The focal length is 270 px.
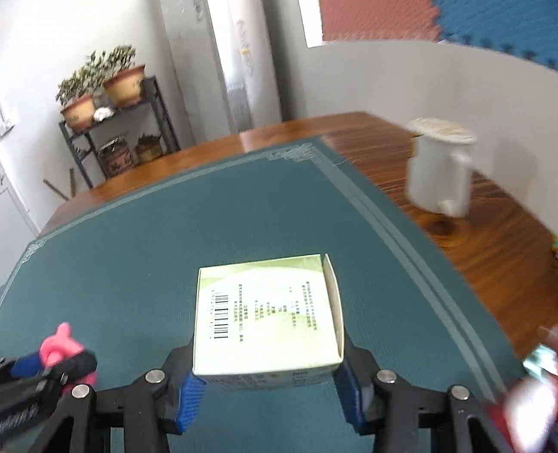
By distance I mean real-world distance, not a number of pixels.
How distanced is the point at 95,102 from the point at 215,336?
1700 mm

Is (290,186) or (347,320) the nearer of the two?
(347,320)

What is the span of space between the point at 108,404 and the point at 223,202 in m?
0.34

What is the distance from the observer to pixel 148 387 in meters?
0.06

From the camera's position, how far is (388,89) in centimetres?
55.8

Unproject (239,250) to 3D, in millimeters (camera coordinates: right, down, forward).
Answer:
(-43, 26, 283)

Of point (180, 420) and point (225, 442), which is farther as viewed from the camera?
point (225, 442)

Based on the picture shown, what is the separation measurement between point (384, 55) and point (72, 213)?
85.8 centimetres

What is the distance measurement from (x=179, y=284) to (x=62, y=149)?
195.8cm

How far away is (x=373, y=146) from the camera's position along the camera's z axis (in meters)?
0.47

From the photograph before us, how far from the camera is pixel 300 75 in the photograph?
3.658 ft

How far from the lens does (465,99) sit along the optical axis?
341mm

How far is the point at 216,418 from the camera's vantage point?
0.14 metres

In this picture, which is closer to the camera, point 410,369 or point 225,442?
point 225,442

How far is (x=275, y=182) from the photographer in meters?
0.40

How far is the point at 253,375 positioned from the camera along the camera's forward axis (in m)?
0.08

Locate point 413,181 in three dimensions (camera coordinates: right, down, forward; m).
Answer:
(0.168, -0.059, 0.296)

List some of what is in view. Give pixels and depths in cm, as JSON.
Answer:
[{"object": "white mug", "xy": [440, 171], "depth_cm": 25.0}, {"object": "teal mat", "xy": [146, 243], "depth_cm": 32.9}, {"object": "green-and-yellow carton", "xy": [269, 315], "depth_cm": 8.8}]
